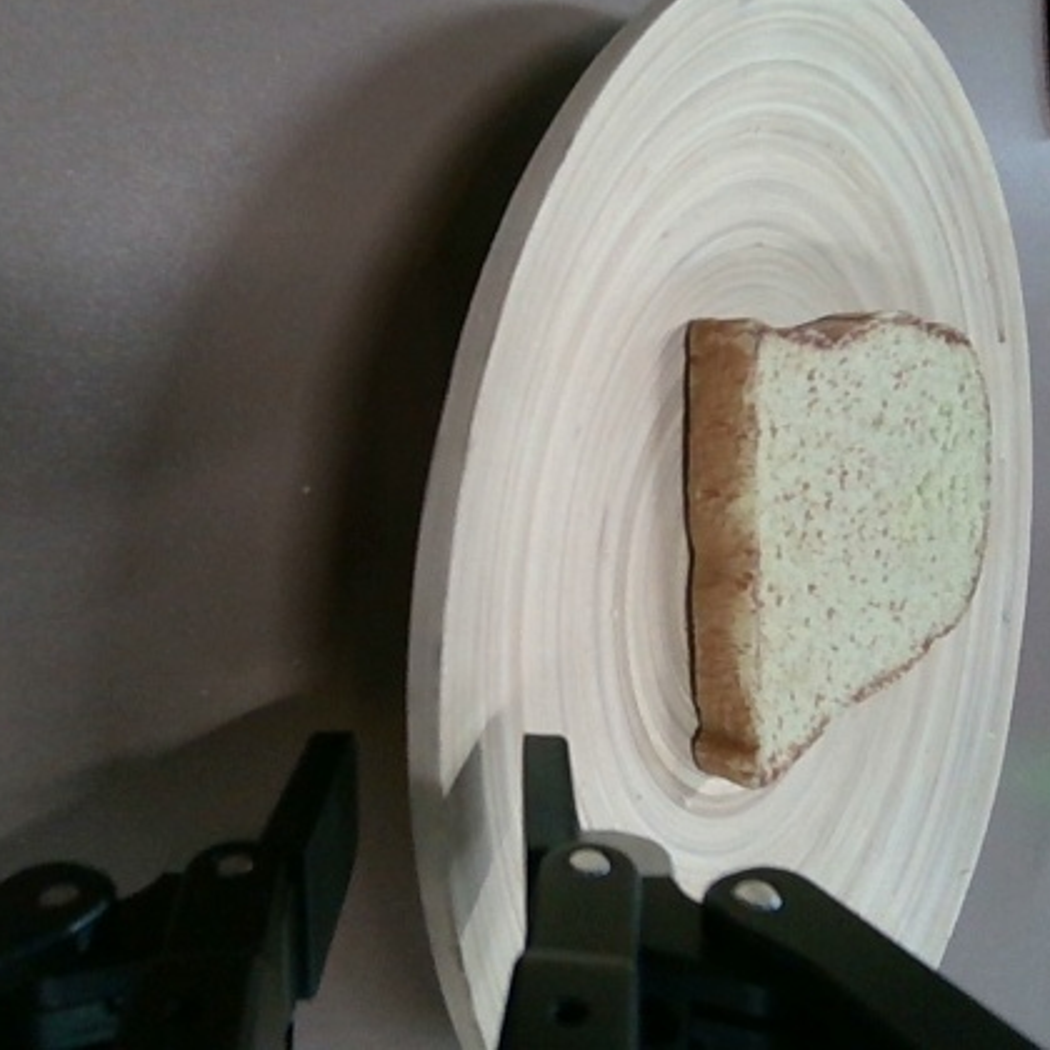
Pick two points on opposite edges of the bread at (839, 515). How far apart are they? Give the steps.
Real span ≈ 10.8 cm
Opposite edges: (833, 317), (845, 705)
Apparent span = √((845 − 833)² + (705 − 317)²) = 388 px
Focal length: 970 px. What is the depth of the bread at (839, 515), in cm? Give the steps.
Distance from the camera = focal length × real span ÷ apparent span = 970 × 10.8 ÷ 388 = 27.0 cm
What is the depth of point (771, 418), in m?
0.238
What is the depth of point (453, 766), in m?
0.149
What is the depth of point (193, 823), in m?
0.162
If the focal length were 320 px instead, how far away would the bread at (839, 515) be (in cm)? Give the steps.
Distance from the camera = focal length × real span ÷ apparent span = 320 × 10.8 ÷ 388 = 8.9 cm
